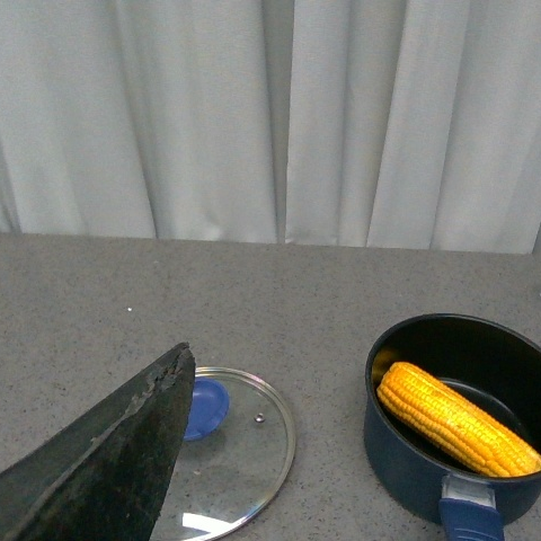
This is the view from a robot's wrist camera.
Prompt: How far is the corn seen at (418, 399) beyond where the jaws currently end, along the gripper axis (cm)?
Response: about 19.3 centimetres

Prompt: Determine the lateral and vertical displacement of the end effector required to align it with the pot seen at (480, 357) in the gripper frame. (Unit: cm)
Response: right by 13.1 centimetres / down by 22.0 centimetres

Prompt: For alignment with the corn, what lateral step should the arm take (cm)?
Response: right by 5.9 centimetres

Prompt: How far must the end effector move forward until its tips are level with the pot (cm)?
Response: about 26.1 centimetres

